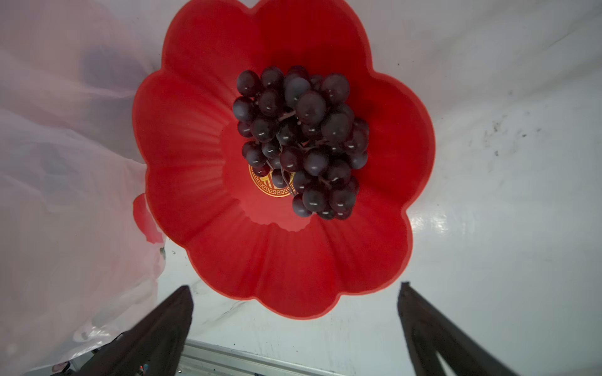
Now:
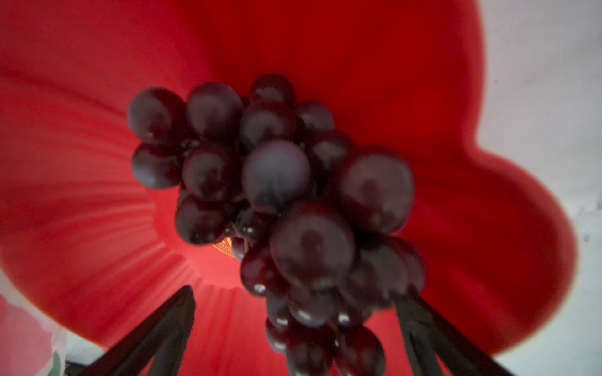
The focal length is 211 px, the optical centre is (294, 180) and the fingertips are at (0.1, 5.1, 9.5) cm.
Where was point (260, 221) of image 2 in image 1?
[291, 133]
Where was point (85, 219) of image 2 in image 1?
[188, 165]
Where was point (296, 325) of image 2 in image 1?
[306, 181]
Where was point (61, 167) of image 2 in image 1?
[185, 130]
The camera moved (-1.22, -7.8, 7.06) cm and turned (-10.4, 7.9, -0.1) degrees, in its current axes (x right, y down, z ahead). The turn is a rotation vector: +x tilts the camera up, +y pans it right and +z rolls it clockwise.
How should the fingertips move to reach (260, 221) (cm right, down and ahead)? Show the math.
Match in image 1: (291, 133)
Lens distortion: small
With the camera's turn undone = (291, 133) rotated by (10.4, -7.9, 0.1) degrees = (261, 90)
Disparity in y = 90 - 221 = -131 px
Pixels from centre = 90 - 180 = -90 px
Depth = (focal length × move down - pixels from centre × move ahead) / disparity = (211 × (-7.8) - (-90) × 7.06) / (-131) = (-1645.8 - (-635.4)) / (-131) = -1010.4 / (-131) = 7.7 cm
Right of the camera = (x - centre x) × depth / focal length = (260 - 294) × 7.7 / 211 = -1.2 cm
Down from the camera = (y - centre y) × depth / focal length = (221 - 180) × 7.7 / 211 = 1.5 cm
From the fingertips = (right, down, depth) - fingertips = (-1.2, 1.5, 7.7) - (0.1, 5.1, 9.5) = (-1.3, -3.6, -1.8) cm
Between the fingers? no
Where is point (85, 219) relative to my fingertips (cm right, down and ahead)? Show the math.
Match in image 1: (188, 165)
Lens distortion: small
With the camera's turn undone = (188, 165) rotated by (10.4, -7.9, 0.1) degrees = (144, 122)
Disparity in y = 122 - 219 = -97 px
Pixels from centre = 122 - 180 = -58 px
Depth = (focal length × move down - pixels from centre × move ahead) / disparity = (211 × (-7.8) - (-58) × 7.06) / (-97) = (-1645.8 - (-409.48)) / (-97) = -1236.32 / (-97) = 12.7 cm
Right of the camera ≈ -12.6 cm
Down from the camera ≈ 2.2 cm
From the fingertips = (right, down, depth) - fingertips = (-12.6, 2.2, 12.7) - (0.1, 5.1, 9.5) = (-12.7, -2.9, 3.2) cm
Between the fingers? no
